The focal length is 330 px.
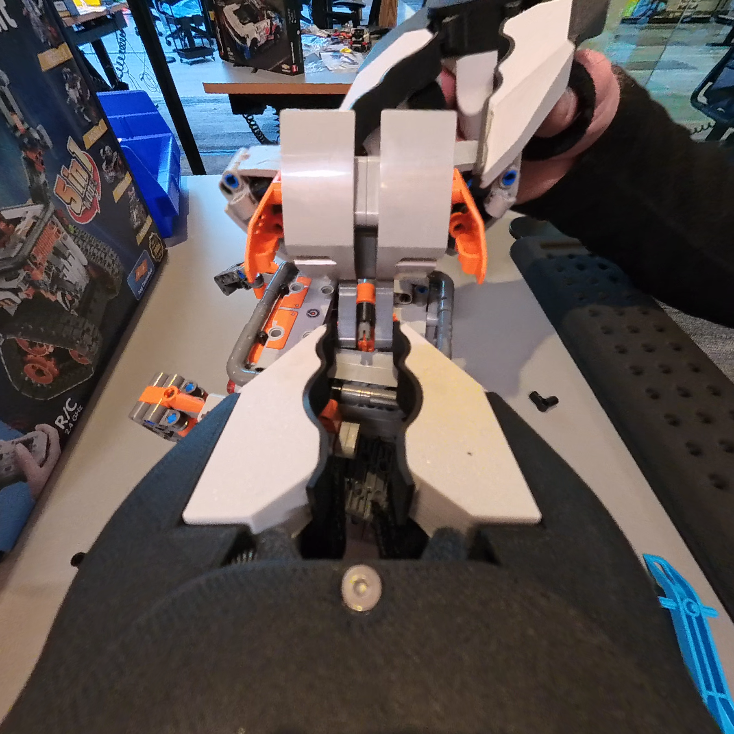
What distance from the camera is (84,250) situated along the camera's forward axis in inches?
9.87

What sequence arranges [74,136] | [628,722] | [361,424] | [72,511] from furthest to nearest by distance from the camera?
[74,136], [72,511], [361,424], [628,722]

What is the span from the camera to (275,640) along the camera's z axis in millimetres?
45

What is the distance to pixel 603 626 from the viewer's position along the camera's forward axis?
0.050 meters

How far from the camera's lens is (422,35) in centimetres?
15.8

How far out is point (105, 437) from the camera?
24.1cm

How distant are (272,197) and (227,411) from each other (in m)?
0.075

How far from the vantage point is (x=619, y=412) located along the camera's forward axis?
247 mm

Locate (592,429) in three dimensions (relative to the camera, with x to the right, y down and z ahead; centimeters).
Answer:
(16.9, 4.7, 24.9)

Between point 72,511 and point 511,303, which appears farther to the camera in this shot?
point 511,303

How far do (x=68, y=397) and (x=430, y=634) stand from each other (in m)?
0.296

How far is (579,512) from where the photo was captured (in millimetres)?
64

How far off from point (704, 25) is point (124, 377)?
7.173m

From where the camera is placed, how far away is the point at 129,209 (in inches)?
12.15

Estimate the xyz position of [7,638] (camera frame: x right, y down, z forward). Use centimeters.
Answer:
(-18.8, 14.2, 17.3)

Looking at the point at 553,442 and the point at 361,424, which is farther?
the point at 553,442

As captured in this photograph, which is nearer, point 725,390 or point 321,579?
point 321,579

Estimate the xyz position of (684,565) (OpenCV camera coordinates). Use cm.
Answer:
(18.6, 11.6, 19.6)

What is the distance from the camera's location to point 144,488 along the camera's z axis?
68mm

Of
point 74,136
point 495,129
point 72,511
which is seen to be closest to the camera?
point 495,129

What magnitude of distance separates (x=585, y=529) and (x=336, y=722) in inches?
1.99

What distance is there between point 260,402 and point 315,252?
0.182 feet

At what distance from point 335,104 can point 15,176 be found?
4.824 feet
